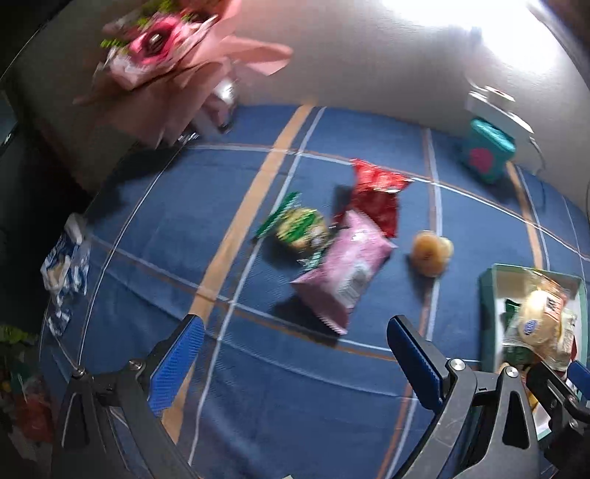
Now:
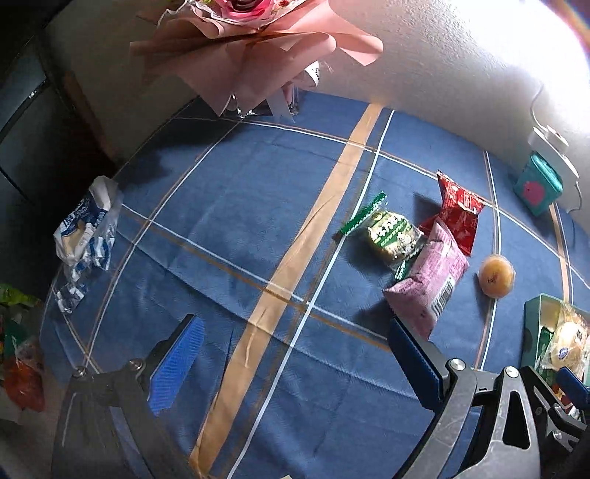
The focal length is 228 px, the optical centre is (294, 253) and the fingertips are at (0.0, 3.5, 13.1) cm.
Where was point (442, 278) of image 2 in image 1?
[349, 263]
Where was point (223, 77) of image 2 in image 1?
[154, 114]
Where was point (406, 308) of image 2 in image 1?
[314, 298]
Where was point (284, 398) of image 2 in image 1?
[219, 387]
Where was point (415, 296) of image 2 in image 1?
[318, 284]
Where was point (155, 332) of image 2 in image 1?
[124, 340]
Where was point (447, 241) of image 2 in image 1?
[358, 226]
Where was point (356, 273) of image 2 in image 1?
[273, 270]
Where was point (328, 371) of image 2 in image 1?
[252, 361]
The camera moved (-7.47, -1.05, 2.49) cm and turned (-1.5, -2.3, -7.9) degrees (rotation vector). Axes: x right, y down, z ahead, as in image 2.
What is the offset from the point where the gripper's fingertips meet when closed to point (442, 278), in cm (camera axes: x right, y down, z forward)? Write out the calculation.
Match in image 1: (349, 263)
Lens distortion: too large to triangulate
Depth ≈ 16.6 cm
Right of the camera ≈ 12.9 cm
Down from the camera ≈ 2.2 cm
From the fingertips = (right, down, depth) − fingertips = (12.9, 2.2, 16.6) − (0.0, 3.5, 13.1) = (12.9, -1.3, 3.5) cm
Would the fingertips close on that exact spot? no
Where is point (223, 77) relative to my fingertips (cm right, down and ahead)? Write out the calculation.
Match in image 1: (154, 114)
Lens distortion: too large to triangulate
Depth ≈ 20.1 cm
Right of the camera ≈ -8.4 cm
Down from the camera ≈ -20.9 cm
From the fingertips = (right, down, depth) − fingertips = (-8.4, -20.9, 20.1) − (0.0, 3.5, 13.1) = (-8.4, -24.4, 7.0) cm
Would the fingertips close on that exact spot? no
